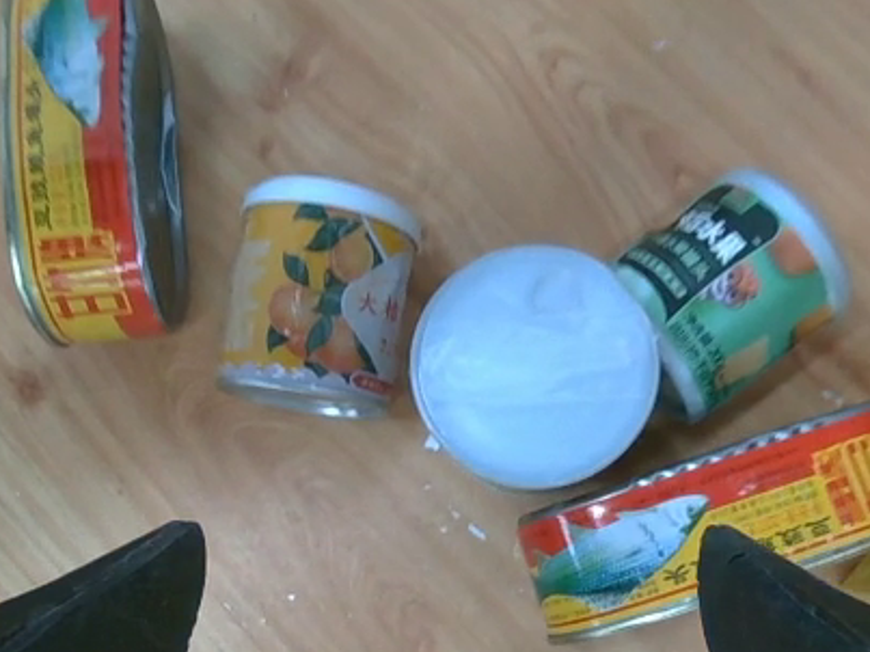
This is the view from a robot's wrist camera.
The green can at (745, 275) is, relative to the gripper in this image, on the right.
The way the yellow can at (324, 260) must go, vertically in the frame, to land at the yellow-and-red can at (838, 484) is down.
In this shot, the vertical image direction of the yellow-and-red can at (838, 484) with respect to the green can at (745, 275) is down.
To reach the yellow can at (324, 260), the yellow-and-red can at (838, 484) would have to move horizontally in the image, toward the left.
